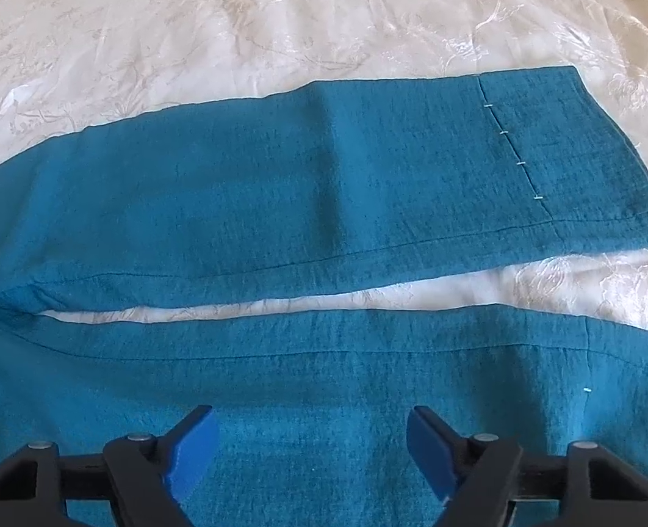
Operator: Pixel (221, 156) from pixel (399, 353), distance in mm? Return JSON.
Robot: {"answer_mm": 233}
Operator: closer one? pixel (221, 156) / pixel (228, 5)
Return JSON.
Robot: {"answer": "pixel (221, 156)"}
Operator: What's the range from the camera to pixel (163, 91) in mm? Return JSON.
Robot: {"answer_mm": 453}
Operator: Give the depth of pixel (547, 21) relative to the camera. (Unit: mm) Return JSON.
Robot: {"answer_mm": 452}
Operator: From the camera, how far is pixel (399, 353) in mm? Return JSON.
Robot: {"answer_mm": 303}
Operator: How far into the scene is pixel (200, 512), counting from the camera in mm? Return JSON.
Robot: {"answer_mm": 252}
